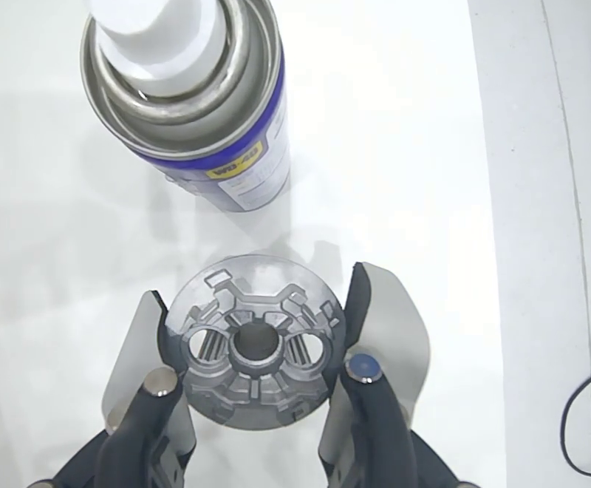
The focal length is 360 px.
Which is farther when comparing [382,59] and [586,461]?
[586,461]

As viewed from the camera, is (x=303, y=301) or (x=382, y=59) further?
(x=382, y=59)

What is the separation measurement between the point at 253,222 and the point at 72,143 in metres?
0.100

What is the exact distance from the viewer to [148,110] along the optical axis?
0.231 feet

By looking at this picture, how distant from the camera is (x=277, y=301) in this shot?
0.331 ft

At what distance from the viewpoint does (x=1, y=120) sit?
17.3cm

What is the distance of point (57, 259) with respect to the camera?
17.5cm

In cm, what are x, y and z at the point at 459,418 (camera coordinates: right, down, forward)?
(8.0, 8.6, 17.0)

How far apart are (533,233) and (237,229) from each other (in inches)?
31.96

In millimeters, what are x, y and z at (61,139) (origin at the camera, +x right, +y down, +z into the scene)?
(-118, -51, 173)

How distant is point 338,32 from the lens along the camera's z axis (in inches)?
6.66

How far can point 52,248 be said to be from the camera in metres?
0.175

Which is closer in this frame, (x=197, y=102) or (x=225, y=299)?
(x=197, y=102)

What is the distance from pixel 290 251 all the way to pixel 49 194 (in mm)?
127

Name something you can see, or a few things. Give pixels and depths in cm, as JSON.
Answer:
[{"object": "upright spray can", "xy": [193, 100], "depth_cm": 7.1}]

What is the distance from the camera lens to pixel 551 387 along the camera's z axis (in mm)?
779

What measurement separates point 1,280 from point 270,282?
16.6 cm

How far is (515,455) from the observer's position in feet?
2.555
